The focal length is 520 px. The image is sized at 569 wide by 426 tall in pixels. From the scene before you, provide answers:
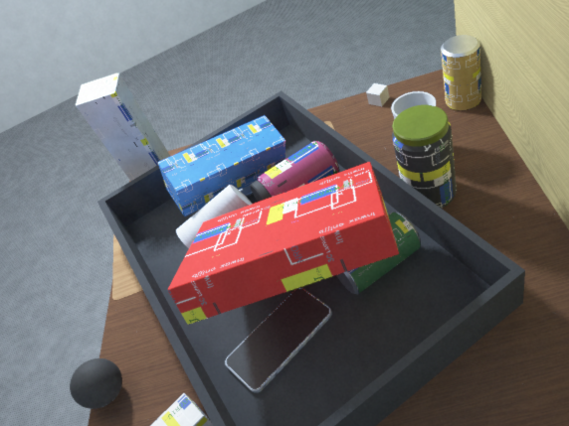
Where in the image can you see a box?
[222,164]

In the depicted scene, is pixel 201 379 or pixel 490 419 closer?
pixel 490 419

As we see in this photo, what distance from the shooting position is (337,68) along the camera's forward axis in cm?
273.2

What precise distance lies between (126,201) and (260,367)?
0.435m

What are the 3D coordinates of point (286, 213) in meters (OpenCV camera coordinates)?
(0.004, 0.000, 0.694)

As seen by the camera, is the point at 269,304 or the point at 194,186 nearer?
the point at 269,304

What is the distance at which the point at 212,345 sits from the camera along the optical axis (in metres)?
0.758

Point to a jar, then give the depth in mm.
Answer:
[426,152], 708 mm

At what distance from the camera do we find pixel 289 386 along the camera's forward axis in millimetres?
676

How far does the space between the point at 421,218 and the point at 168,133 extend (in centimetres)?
222.4

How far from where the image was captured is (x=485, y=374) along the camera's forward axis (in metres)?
0.608

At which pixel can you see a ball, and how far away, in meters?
[95,383], 0.708 meters

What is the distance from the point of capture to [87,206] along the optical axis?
2.559 metres

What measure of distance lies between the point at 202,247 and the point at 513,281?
15.78 inches

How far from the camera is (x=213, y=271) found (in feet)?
2.026

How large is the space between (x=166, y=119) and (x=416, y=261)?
93.08 inches

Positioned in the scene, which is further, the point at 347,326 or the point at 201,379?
the point at 347,326

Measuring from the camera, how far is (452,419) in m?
0.588

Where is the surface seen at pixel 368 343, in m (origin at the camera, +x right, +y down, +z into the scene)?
(0.113, 0.174, 0.682)

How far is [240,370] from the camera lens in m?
0.706
